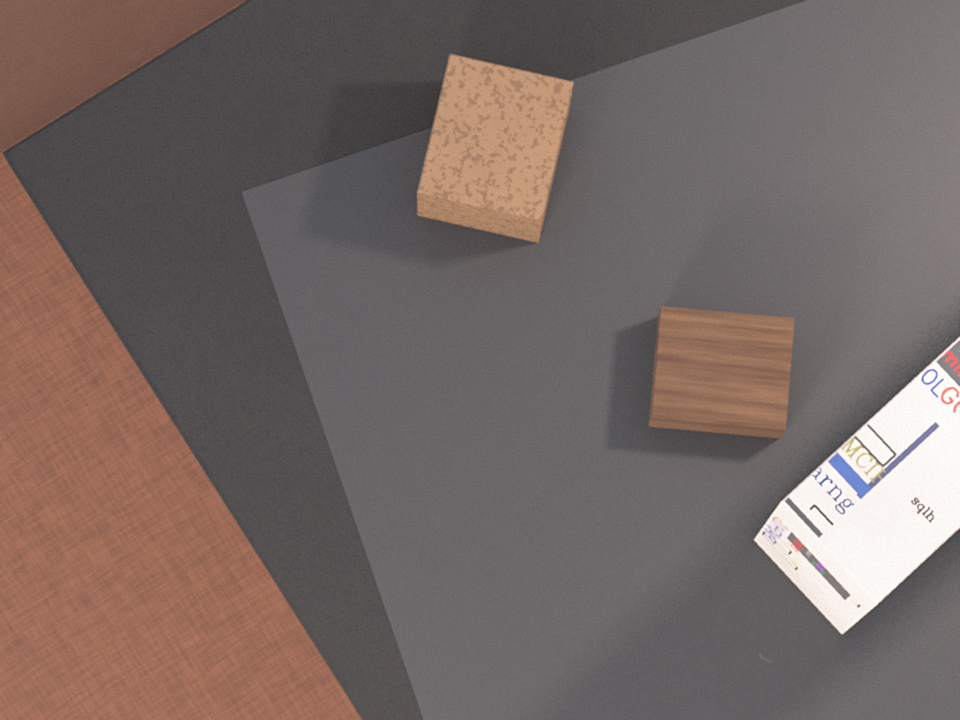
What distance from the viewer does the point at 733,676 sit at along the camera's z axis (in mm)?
1977

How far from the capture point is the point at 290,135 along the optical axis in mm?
2012

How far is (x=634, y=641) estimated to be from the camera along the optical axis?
1.979 meters

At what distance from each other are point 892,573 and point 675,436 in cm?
19.9

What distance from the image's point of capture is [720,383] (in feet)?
6.449

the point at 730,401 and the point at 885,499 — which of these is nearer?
the point at 885,499

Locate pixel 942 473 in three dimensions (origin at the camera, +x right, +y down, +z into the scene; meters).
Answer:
(0.200, 0.049, 1.829)

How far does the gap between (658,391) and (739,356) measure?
0.135ft

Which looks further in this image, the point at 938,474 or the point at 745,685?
the point at 745,685

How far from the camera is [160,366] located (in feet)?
6.547

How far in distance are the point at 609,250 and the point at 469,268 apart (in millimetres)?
67

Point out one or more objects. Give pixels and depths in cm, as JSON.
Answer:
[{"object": "box", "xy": [494, 148], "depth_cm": 195.1}]

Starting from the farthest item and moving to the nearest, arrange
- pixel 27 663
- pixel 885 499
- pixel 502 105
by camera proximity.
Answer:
pixel 27 663 > pixel 502 105 > pixel 885 499

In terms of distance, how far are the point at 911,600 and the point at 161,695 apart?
1.011 m

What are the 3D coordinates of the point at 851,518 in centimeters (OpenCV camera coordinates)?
(16.0, 6.8, 182.6)

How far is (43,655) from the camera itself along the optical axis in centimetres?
289.8

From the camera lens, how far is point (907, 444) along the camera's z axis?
1.831m

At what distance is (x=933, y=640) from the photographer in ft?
6.496
